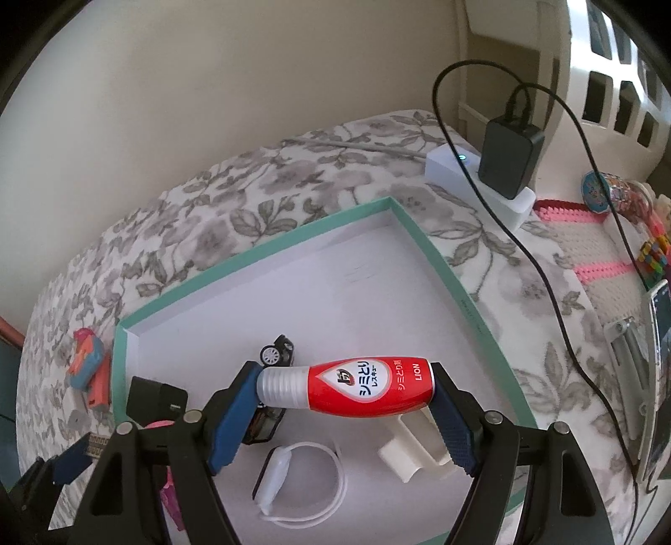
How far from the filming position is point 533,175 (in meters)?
0.196

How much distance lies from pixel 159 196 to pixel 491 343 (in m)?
0.521

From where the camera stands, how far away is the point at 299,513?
11.9 centimetres

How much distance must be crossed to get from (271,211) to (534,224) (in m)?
0.268

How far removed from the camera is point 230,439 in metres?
0.075

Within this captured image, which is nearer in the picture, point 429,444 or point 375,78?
point 429,444

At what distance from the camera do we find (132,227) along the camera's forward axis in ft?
1.110

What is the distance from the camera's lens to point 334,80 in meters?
0.315

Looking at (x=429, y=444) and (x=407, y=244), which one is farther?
(x=407, y=244)

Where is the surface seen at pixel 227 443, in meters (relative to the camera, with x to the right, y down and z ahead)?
(-0.039, 0.051, 0.072)

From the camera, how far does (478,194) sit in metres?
0.177

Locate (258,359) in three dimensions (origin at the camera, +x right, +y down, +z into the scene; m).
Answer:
(-0.059, 0.047, 0.177)

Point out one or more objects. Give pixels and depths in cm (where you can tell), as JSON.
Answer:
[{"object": "white band", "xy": [302, 486]}, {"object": "toy car", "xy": [277, 352], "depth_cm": 14.3}, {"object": "tray", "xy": [457, 289], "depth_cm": 15.2}, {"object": "red bottle", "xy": [365, 388], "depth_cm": 9.5}]

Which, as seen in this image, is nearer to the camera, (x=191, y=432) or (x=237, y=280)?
(x=191, y=432)

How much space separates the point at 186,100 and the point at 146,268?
289 mm

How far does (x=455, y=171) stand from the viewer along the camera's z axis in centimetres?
20.8

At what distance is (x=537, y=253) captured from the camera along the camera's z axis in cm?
18.0

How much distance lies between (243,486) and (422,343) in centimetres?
15.8
